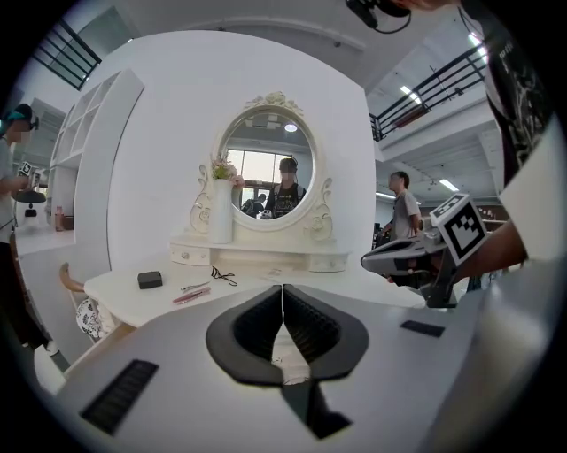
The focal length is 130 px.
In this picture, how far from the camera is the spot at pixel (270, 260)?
The camera is 58.2cm from the spot at pixel (270, 260).
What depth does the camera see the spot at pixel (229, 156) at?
Roughly 56.5cm from the viewpoint.
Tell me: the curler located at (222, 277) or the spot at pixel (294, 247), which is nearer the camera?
The curler located at (222, 277) is nearer the lens.
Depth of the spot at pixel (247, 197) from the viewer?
The spot at pixel (247, 197) sits about 59.2cm away.
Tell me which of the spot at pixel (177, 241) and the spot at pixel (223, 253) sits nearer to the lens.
The spot at pixel (177, 241) sits closer.
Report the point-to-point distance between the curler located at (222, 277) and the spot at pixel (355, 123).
They're about 106.2cm apart.
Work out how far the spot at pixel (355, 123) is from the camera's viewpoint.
Somewhere near 65.8cm.
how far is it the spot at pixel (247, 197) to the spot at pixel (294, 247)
approx 30.5cm
